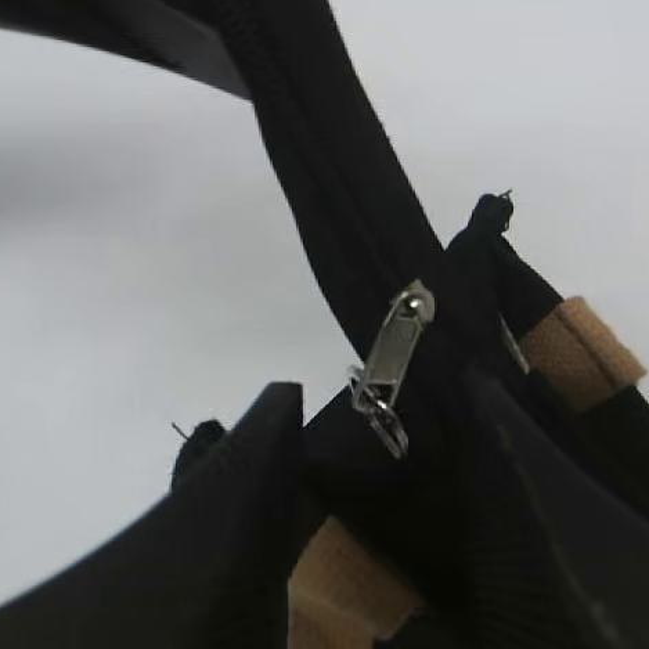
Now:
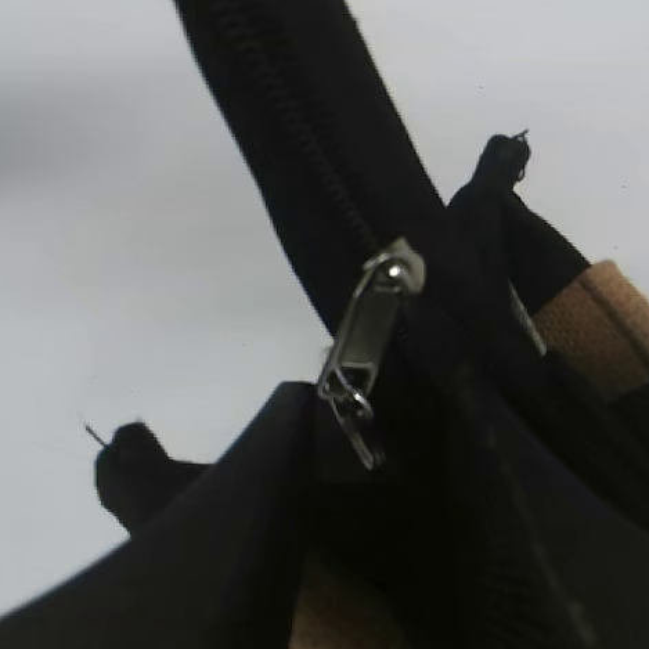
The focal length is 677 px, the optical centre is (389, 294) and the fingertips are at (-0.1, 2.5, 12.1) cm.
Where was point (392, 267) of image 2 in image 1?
[412, 301]
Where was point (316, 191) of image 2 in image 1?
[345, 243]
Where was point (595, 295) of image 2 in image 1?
[567, 324]
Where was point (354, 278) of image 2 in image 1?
[383, 311]
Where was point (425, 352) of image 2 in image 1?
[428, 369]
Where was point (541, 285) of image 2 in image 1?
[524, 316]
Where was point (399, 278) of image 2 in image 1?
[417, 310]
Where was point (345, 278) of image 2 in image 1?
[372, 311]
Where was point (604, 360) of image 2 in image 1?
[575, 377]
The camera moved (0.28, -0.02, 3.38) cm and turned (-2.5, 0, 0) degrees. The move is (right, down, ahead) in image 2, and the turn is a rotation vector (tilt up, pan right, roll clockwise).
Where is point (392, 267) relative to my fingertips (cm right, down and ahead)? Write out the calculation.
Same point in image 1: (412, 301)
Lens distortion: small, but there's too little parallax to triangulate reliably
Depth by eye: about 11.5 cm
Right of the camera = (x - centre x) * depth / focal length = (392 - 389) * 11.5 / 677 = 0.1 cm
Down from the camera = (y - centre y) * depth / focal length = (267 - 294) * 11.5 / 677 = -0.5 cm
From the fingertips = (right, down, depth) - fingertips = (0.1, -0.5, 11.5) - (-0.1, 2.5, 12.1) = (0.2, -3.0, -0.6) cm
Is that point where the fingertips would close? no
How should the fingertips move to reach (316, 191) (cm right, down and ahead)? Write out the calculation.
Same point in image 1: (345, 243)
Lens distortion: small
Corrected for the turn = (345, 243) rotated by (2.5, 0, 0) degrees = (345, 213)
Parallax in x = 345 - 316 = 29 px
Pixels from centre = 345 - 389 = -44 px
Depth = (focal length * move right - pixels from centre * move ahead) / parallax = (677 * 0.28 - (-44) * 3.38) / 29 = (189.56 - (-148.72)) / 29 = 338.28 / 29 = 11.7 cm
Right of the camera = (x - centre x) * depth / focal length = (316 - 389) * 11.7 / 677 = -1.3 cm
Down from the camera = (y - centre y) * depth / focal length = (191 - 294) * 11.7 / 677 = -1.8 cm
From the fingertips = (right, down, depth) - fingertips = (-1.3, -1.8, 11.7) - (-0.1, 2.5, 12.1) = (-1.2, -4.3, -0.4) cm
Is that point where the fingertips would close? no
